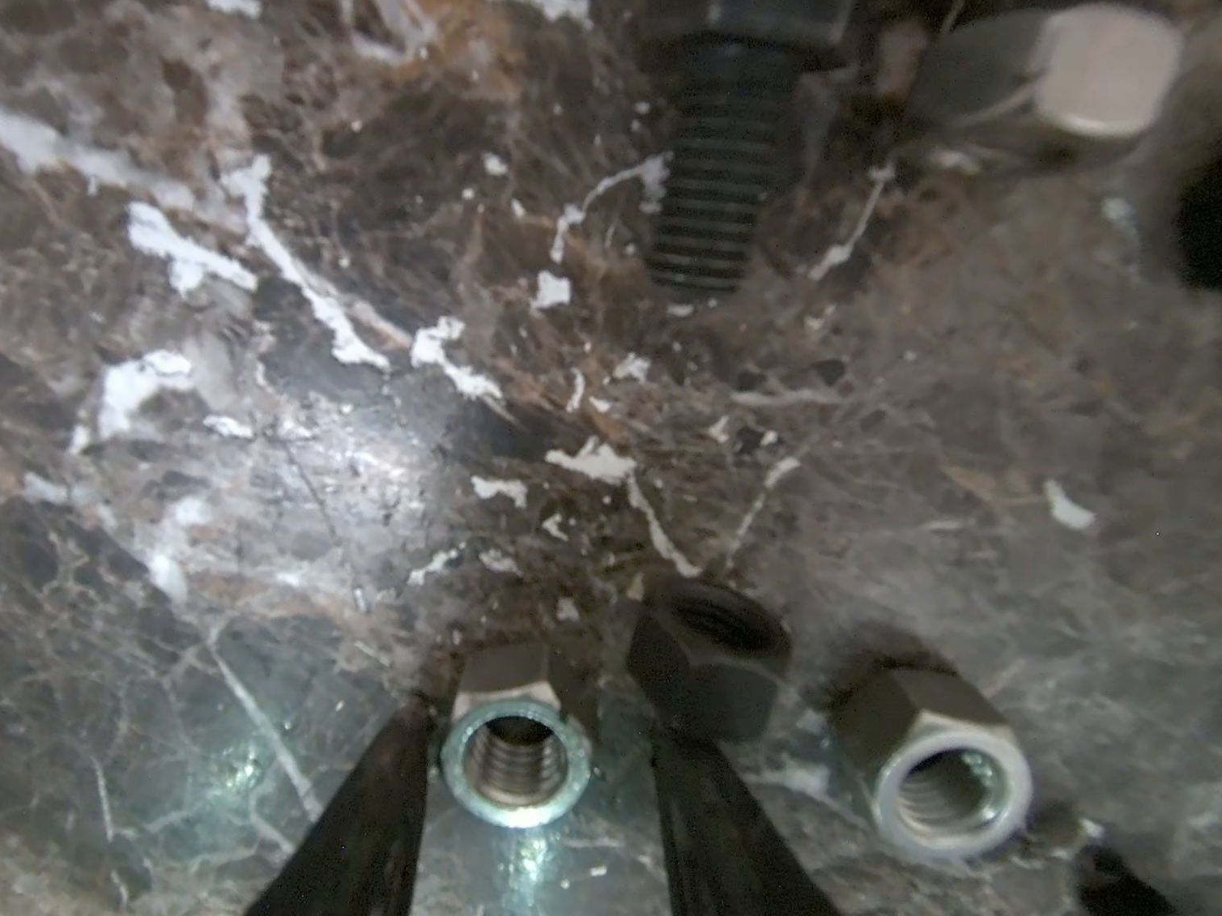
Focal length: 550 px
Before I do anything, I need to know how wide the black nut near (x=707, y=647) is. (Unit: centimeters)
2.2 cm

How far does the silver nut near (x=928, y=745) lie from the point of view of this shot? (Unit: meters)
0.081 m

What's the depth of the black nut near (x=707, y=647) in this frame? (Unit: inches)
3.0 in

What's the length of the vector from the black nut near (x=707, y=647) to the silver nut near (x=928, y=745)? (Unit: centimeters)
3.9 cm

